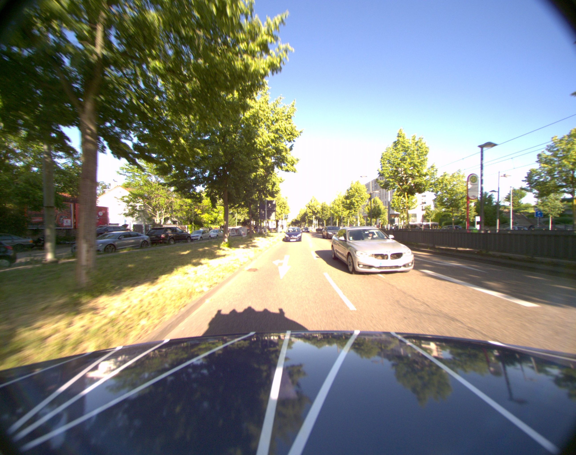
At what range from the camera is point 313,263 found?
9.18m

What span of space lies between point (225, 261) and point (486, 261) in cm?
1023

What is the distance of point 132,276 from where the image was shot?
6302 mm

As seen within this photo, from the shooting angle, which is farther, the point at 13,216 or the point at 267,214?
the point at 267,214

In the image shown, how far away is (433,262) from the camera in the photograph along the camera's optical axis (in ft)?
27.6

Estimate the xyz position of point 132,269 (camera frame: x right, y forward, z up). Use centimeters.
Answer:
(-561, 723, -140)

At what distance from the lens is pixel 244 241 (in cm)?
1968

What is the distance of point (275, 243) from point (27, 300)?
50.1 feet

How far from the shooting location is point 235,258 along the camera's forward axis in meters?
9.78

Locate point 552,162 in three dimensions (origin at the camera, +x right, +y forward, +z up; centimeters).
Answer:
(1857, 1426, 471)

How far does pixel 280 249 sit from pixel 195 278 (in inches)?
352

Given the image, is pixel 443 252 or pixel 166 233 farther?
pixel 166 233

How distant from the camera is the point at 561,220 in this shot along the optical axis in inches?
1428

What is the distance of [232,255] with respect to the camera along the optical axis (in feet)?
35.9

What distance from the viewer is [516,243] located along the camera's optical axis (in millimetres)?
6987

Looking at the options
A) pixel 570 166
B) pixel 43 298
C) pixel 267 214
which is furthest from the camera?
pixel 267 214

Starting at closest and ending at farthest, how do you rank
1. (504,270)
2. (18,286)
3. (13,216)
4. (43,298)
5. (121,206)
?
1. (43,298)
2. (18,286)
3. (504,270)
4. (13,216)
5. (121,206)

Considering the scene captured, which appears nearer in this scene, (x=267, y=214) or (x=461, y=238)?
(x=461, y=238)

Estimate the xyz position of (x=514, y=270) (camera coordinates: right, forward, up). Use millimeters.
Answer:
(7101, 6375, -1290)

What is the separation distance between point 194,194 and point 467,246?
17.5 m

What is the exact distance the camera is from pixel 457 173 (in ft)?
78.5

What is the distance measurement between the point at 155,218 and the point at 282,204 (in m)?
23.8

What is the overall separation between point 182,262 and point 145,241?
9171 millimetres
